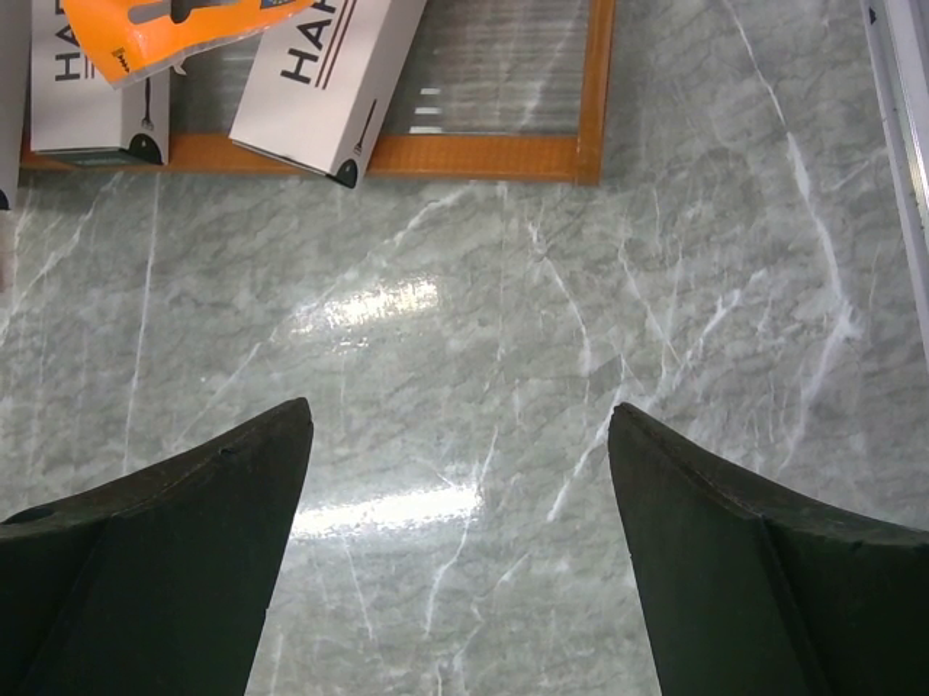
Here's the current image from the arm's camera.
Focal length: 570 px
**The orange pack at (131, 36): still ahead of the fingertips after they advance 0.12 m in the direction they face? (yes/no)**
No

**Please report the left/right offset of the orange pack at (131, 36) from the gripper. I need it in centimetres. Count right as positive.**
-7.6

